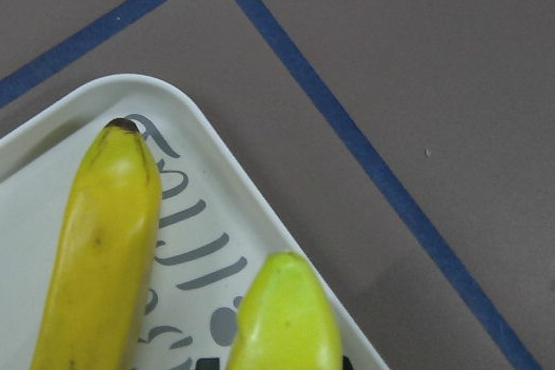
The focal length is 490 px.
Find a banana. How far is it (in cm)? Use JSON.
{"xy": [96, 298], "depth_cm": 15.7}
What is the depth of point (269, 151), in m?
0.209
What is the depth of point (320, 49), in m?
0.219
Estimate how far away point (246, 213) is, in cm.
19.9
